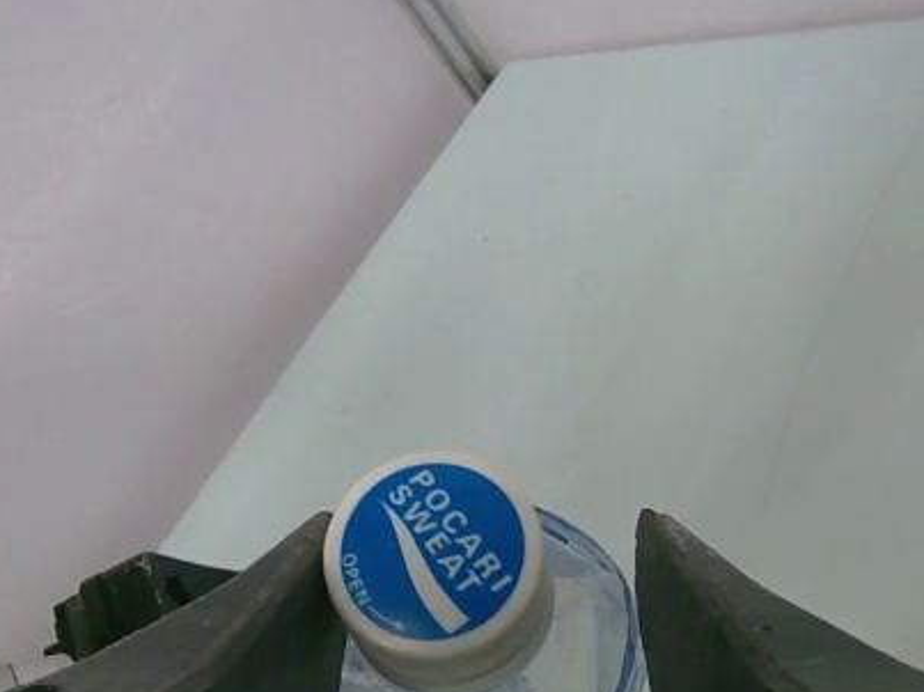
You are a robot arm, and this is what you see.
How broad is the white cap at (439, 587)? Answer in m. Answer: The white cap at (439, 587) measures 0.029 m across.
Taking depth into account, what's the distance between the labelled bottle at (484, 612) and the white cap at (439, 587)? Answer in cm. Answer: The estimated distance from the white cap at (439, 587) to the labelled bottle at (484, 612) is 0.7 cm.
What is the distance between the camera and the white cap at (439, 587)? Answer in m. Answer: Looking through the camera, the white cap at (439, 587) is about 0.118 m away.
